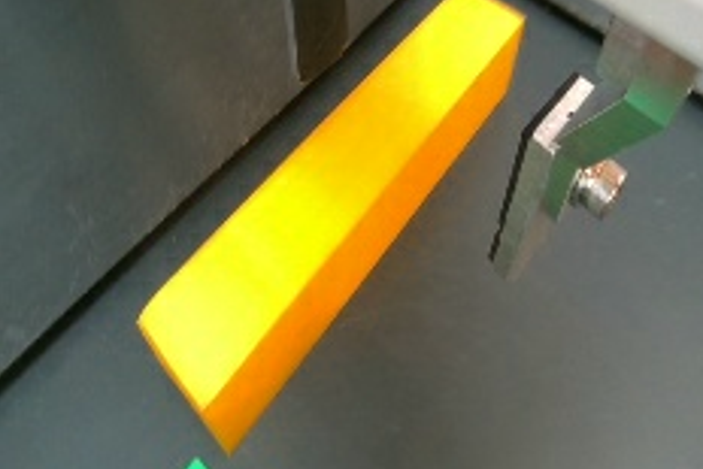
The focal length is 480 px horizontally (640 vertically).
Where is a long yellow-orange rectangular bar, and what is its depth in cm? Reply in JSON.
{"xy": [231, 325], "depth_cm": 15.8}
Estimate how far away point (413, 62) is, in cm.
22.0
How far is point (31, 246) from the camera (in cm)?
18.1
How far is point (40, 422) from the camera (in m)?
0.178
